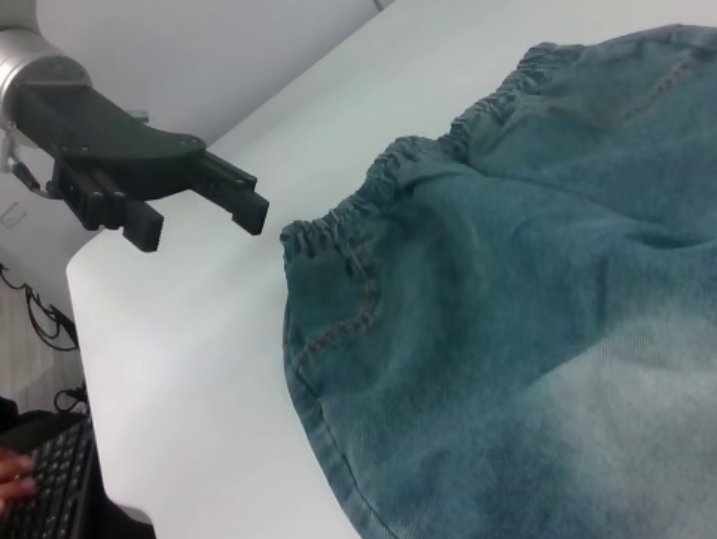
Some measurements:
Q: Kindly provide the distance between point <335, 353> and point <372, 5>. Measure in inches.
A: Around 20.4 in.
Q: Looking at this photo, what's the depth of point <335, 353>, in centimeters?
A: Around 49.5 cm.
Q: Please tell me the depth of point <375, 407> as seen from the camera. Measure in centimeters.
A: Around 44.2 cm.
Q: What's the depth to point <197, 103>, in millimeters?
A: Around 887 mm.
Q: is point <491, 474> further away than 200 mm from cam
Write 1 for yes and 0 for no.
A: 1
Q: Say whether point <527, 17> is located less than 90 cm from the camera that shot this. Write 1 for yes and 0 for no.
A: 1
